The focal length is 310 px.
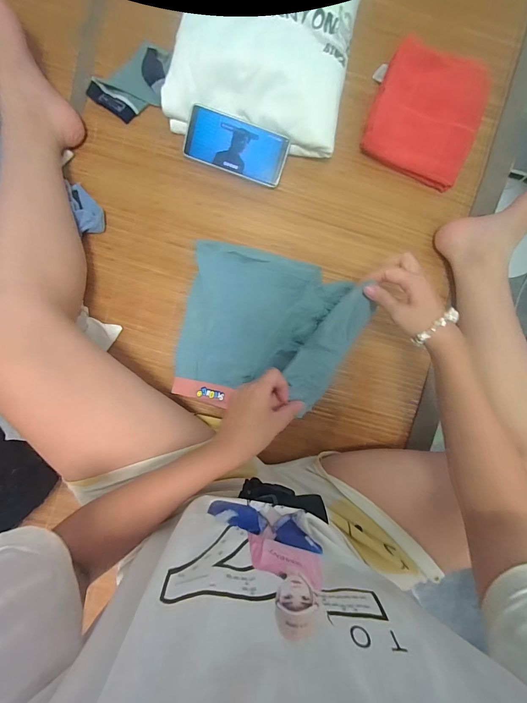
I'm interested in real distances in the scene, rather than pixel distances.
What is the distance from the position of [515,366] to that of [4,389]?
2.153ft

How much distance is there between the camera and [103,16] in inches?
19.31

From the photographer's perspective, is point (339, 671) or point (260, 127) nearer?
point (339, 671)

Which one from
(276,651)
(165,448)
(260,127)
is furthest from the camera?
(260,127)

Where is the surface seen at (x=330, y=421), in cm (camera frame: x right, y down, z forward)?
(11.7, 12.2, 54.3)

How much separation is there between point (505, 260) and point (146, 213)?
1.869ft

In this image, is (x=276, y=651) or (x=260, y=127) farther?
(x=260, y=127)

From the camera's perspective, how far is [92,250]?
19.77 inches

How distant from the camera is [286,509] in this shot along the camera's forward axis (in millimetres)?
331

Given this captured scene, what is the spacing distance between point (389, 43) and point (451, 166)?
229mm

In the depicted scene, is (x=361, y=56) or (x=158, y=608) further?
(x=361, y=56)

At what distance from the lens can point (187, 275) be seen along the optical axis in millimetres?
508

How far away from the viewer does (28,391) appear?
34.6 cm

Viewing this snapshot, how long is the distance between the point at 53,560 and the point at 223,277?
39.7cm

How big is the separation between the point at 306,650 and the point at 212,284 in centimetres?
44.1

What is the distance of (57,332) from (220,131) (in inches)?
15.06

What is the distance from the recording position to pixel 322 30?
16.66 inches

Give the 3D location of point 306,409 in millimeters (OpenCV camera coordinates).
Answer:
(61, 83, 442)

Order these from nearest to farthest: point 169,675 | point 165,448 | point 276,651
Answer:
point 169,675
point 276,651
point 165,448

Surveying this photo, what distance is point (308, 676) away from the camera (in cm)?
17.9

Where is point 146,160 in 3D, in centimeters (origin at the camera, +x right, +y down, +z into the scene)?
(-19.0, -31.2, 50.6)

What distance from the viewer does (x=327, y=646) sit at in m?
0.20

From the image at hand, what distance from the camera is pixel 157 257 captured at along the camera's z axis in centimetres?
50.7
